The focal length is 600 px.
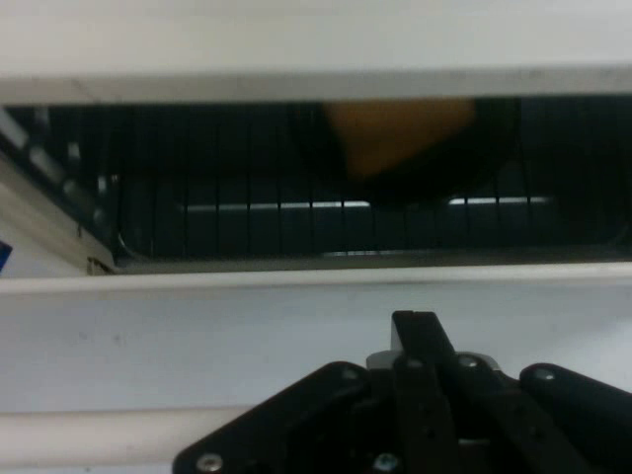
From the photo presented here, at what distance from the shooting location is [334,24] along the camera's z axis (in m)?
0.186

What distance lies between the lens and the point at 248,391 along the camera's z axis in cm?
45.1

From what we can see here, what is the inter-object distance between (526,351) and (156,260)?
0.284 m

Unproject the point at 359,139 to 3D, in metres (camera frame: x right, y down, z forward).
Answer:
(0.030, -0.068, 0.419)

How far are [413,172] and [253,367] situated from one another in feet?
0.623

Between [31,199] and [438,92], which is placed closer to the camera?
[438,92]

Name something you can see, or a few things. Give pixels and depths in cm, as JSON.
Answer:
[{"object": "blurred orange mass", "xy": [401, 133], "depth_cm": 41.2}]

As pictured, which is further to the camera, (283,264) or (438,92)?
(283,264)

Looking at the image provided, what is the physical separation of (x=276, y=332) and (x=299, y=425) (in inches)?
13.81

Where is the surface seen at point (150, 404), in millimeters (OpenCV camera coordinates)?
(-124, 125, 448)

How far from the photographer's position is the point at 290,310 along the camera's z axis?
1.538 feet

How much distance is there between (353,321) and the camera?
0.466m

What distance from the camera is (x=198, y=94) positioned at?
0.618ft

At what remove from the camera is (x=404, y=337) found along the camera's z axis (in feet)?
0.502

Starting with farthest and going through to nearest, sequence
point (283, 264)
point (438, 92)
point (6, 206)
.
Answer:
point (283, 264) → point (6, 206) → point (438, 92)

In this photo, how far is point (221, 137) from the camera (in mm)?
462

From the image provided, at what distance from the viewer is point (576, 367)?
17.92 inches

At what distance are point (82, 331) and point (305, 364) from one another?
17.4cm
